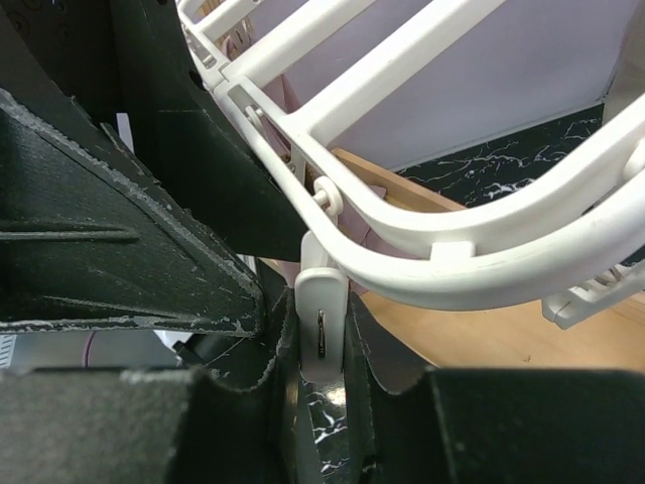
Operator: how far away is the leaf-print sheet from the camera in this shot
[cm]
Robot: not in this picture
Operator: Next: the surface at (x=303, y=247) or the surface at (x=534, y=324), which is closer to the camera?
Robot: the surface at (x=303, y=247)
Operator: Does the photo show a dangling white clip?
Robot: yes
